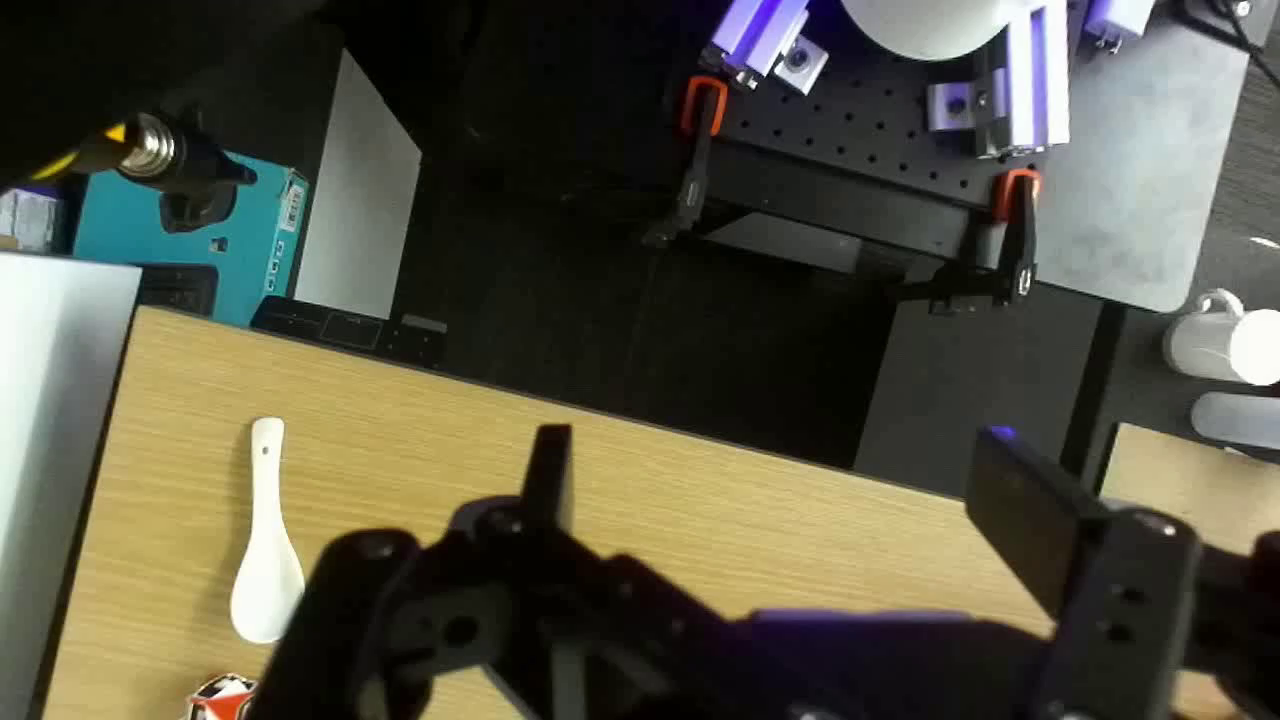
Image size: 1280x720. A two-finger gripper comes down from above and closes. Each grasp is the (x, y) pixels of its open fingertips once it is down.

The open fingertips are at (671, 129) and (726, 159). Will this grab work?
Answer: Yes

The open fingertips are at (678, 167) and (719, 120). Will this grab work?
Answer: No

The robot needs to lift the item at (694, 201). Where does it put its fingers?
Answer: [[674, 144], [719, 157]]

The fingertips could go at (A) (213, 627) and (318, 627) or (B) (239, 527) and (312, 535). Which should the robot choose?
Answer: B

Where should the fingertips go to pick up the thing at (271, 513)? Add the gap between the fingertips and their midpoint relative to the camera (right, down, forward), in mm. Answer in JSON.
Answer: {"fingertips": [[239, 529], [311, 535]], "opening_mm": 45, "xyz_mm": [-239, 111, 482]}

